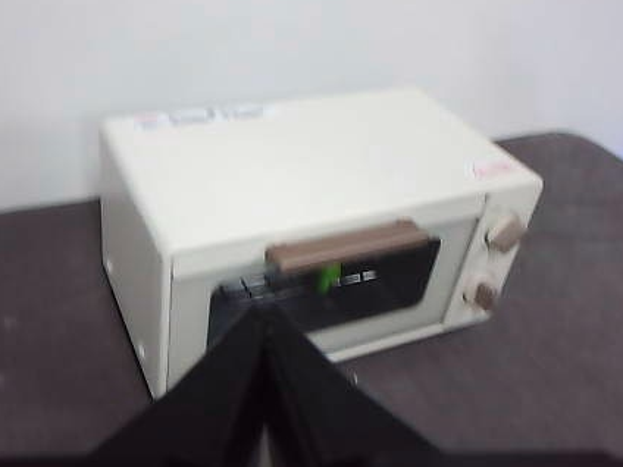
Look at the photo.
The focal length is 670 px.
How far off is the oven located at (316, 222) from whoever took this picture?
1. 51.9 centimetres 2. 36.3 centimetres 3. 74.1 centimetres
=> 1.
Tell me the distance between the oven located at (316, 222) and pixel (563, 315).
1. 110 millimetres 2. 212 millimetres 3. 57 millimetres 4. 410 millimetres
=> 4.
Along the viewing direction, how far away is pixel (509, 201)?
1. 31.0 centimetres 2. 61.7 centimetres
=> 2.
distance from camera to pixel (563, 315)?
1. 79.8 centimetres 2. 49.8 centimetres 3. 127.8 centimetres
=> 1.
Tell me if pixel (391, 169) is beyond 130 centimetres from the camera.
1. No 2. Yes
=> 1.
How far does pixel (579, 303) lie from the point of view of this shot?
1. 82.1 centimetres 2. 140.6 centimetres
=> 1.
